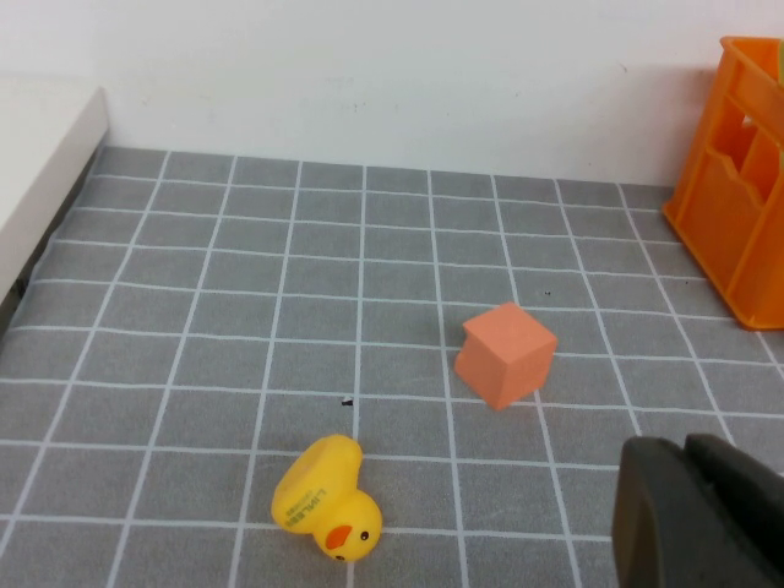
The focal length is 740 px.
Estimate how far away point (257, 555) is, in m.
0.323
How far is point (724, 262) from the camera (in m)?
0.479
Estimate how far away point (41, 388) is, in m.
0.385
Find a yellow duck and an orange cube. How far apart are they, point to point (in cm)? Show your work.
Yellow duck: pixel (316, 499), depth: about 30.2 cm
Orange cube: pixel (505, 360), depth: about 37.4 cm
Gap across the image: about 10.2 cm
Depth gap = 37.4 - 30.2 = 7.2 cm
Distance = sqrt(gap across the image^2 + depth gap^2) = sqrt(10.2^2 + 7.2^2) = 12.5 cm
